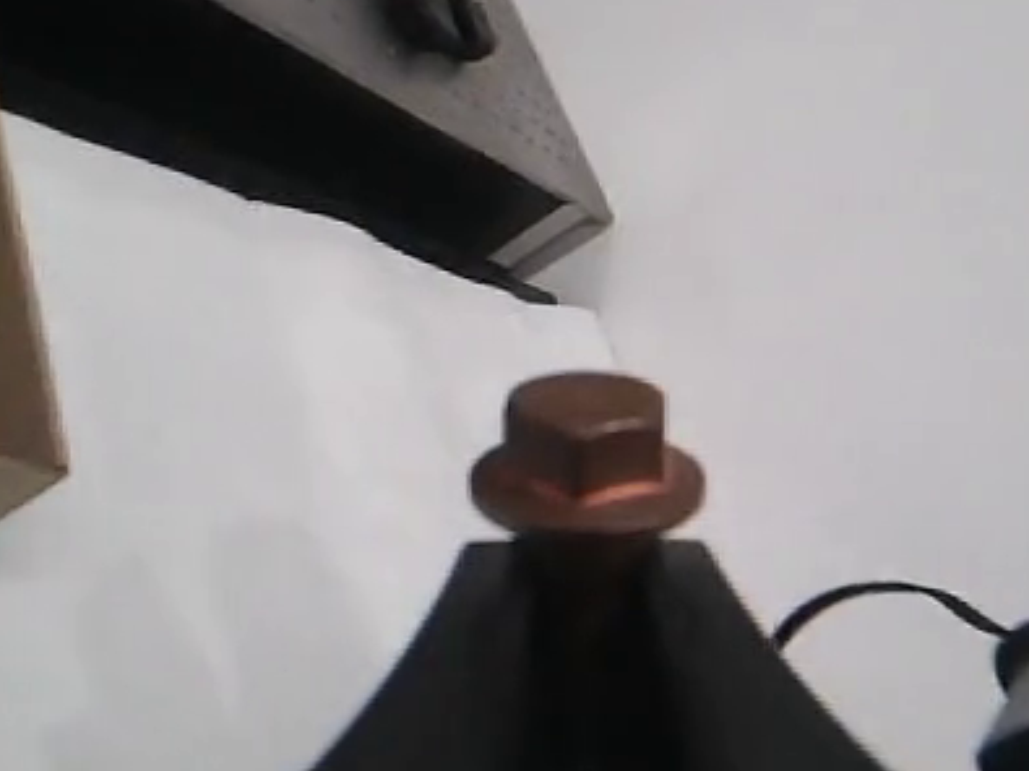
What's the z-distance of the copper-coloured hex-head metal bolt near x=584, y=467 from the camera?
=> 9.8cm
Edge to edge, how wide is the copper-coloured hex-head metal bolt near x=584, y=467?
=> 1.7cm
